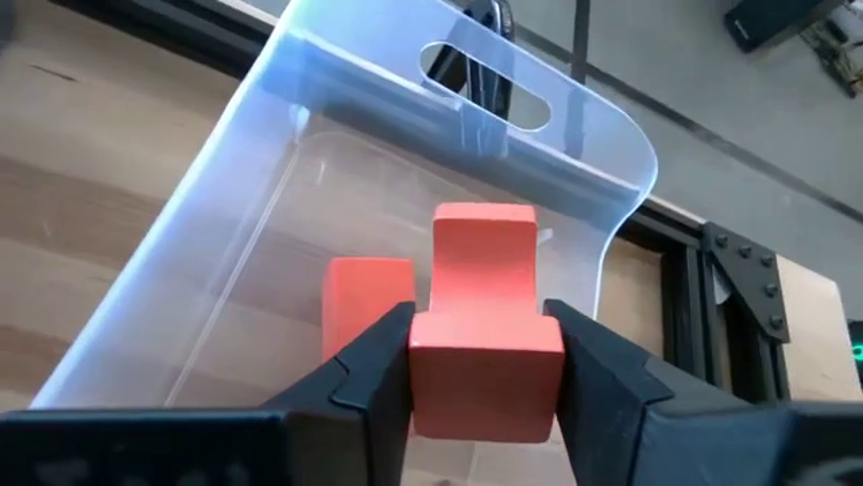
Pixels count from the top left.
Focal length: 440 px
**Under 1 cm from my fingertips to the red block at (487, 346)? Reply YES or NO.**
NO

